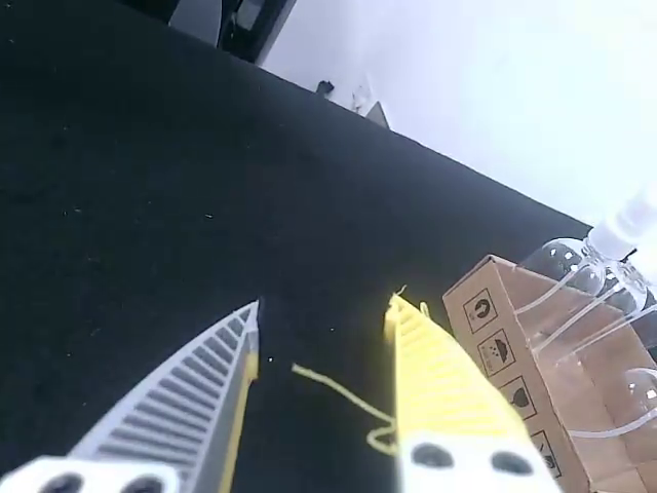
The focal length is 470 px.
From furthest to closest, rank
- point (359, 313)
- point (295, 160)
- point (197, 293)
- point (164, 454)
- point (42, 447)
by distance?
point (295, 160), point (359, 313), point (197, 293), point (42, 447), point (164, 454)

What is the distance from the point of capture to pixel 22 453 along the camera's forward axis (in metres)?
0.157

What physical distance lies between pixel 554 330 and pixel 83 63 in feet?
1.199

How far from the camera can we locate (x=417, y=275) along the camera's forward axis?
34.5cm

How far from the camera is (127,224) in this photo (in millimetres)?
237

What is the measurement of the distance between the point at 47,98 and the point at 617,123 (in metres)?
0.833

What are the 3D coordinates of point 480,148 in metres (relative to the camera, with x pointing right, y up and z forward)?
(0.367, 0.206, 1.039)

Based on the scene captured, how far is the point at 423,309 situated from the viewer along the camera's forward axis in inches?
12.68

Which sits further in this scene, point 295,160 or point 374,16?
point 374,16

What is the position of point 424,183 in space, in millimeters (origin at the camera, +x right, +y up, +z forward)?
(105, 56, 449)

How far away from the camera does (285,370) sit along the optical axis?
233mm

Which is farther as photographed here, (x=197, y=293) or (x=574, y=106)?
(x=574, y=106)

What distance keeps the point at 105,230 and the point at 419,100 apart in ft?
3.910

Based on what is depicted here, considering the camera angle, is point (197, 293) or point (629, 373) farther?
point (629, 373)

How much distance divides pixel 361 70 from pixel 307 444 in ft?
5.274

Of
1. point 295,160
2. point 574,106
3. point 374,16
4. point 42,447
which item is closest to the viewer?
point 42,447

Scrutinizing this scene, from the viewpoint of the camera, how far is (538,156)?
89.9cm

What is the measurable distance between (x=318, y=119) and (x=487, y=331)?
0.230 metres

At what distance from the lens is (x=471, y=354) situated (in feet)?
0.997

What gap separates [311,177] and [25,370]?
229mm

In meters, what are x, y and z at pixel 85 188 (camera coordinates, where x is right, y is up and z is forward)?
(-0.117, 0.027, 0.237)

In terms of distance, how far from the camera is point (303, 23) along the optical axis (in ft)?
5.526

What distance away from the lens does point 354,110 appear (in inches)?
64.20
